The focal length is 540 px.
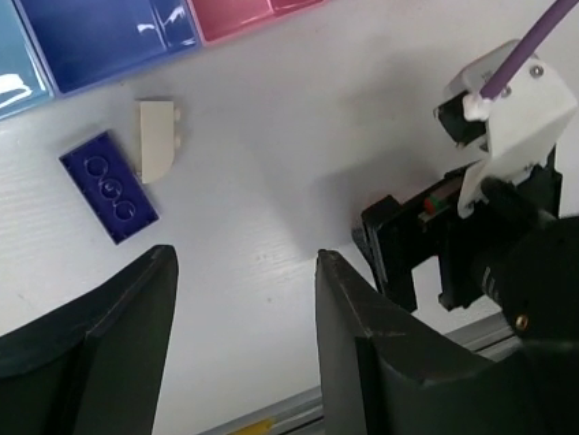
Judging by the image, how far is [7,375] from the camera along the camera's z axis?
0.055 m

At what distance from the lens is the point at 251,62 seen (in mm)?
347

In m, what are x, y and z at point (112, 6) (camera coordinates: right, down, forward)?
(-0.103, -0.123, 0.302)

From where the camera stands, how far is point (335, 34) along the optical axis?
1.199ft

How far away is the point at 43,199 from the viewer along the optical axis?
31.5cm

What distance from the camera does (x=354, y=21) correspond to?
36.9 cm

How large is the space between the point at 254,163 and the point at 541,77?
0.595 ft

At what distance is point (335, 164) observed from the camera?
0.389 meters

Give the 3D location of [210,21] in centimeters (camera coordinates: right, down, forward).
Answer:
(-4.9, -12.2, 32.7)

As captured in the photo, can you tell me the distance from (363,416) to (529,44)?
8.71 inches

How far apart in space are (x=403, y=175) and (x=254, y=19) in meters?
0.164

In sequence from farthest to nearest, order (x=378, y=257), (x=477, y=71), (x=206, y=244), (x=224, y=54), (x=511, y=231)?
(x=206, y=244) → (x=224, y=54) → (x=378, y=257) → (x=511, y=231) → (x=477, y=71)

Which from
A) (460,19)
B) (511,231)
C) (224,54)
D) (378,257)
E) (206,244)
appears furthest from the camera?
(460,19)

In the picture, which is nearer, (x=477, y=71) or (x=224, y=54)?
(x=477, y=71)

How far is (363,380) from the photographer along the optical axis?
75mm

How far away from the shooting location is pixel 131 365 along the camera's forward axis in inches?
3.93

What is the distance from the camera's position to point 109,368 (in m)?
0.086

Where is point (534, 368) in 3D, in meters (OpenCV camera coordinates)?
(0.016, 0.010, 0.036)

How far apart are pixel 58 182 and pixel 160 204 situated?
64 millimetres

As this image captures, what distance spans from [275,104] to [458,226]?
5.72 inches

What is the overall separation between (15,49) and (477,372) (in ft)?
1.028

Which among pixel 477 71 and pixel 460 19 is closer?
pixel 477 71

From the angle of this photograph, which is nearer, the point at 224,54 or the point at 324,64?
the point at 224,54
